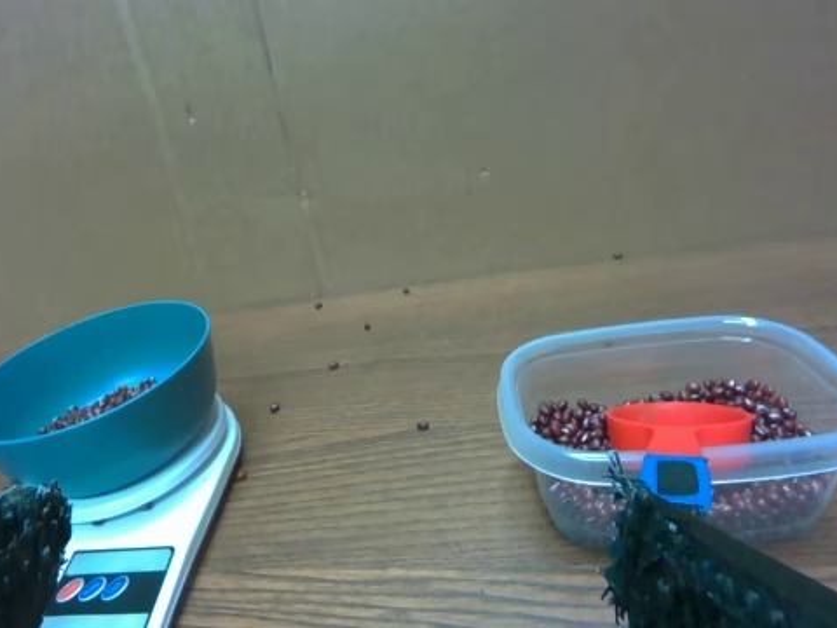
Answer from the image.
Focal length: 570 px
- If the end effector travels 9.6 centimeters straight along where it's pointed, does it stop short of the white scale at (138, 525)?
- Yes
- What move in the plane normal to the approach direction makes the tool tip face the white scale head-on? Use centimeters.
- 13 centimeters left and 19 centimeters down
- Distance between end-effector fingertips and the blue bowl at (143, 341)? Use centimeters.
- 39 centimeters
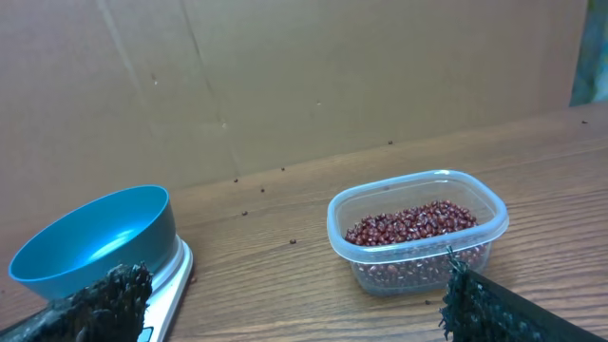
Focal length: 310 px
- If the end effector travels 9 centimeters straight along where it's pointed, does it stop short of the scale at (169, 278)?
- Yes
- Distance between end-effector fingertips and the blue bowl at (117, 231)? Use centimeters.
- 42 centimeters
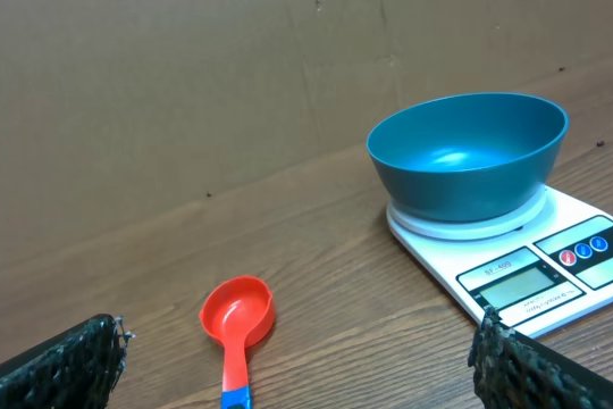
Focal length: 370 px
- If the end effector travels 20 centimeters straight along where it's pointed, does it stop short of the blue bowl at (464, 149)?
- Yes
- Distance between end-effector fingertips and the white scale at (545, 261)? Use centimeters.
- 27 centimeters
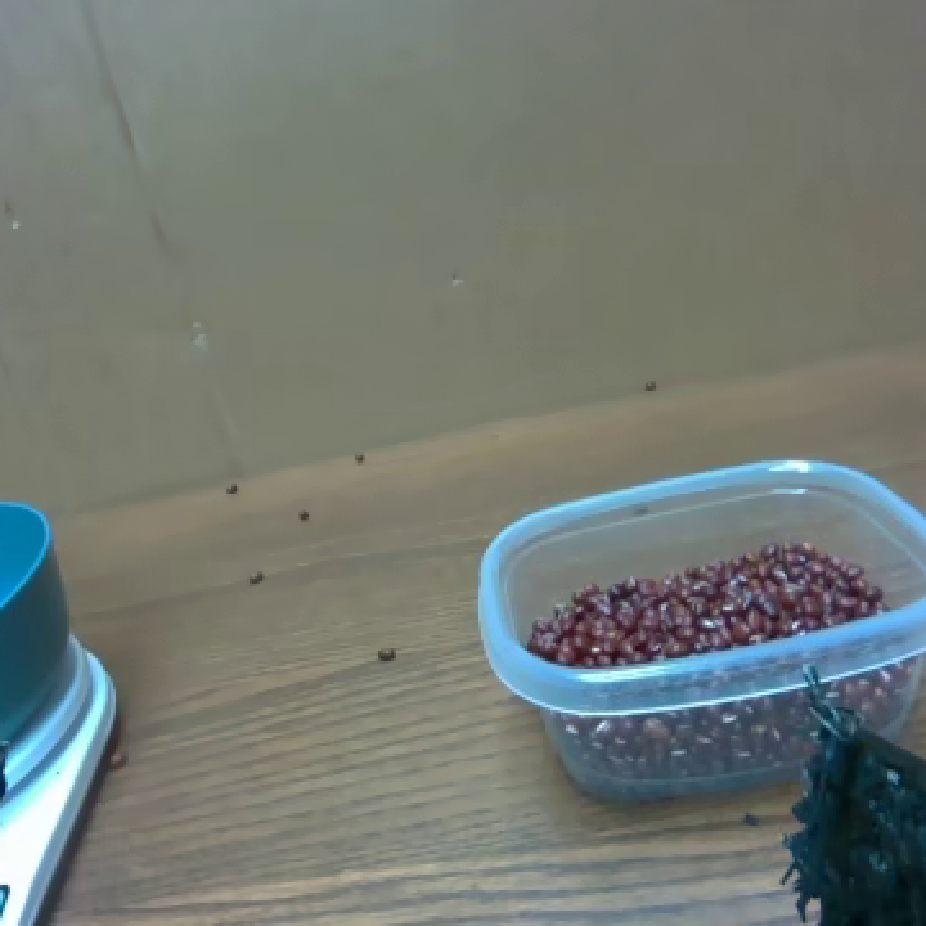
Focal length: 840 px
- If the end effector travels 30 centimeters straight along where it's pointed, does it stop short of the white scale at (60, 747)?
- No
